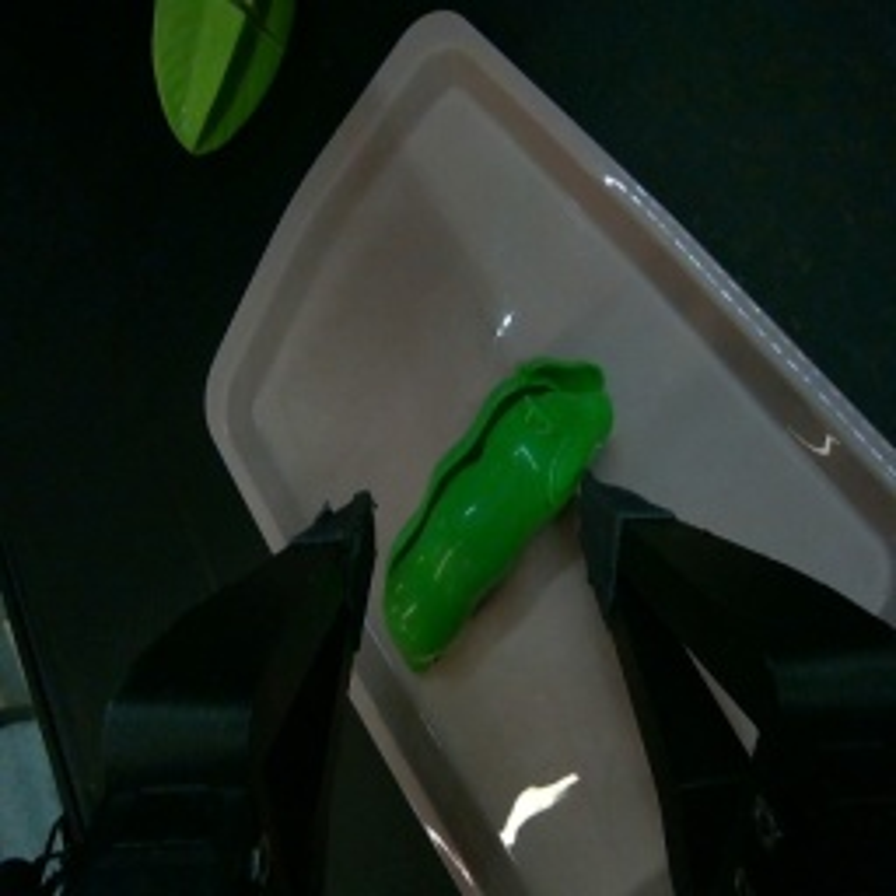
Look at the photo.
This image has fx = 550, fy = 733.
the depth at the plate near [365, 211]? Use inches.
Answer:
About 8.0 inches.
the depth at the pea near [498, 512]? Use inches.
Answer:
About 5.7 inches.
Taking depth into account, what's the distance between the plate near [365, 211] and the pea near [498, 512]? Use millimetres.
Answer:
About 107 millimetres, straight-line.
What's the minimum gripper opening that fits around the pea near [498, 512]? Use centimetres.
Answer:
2.9 centimetres
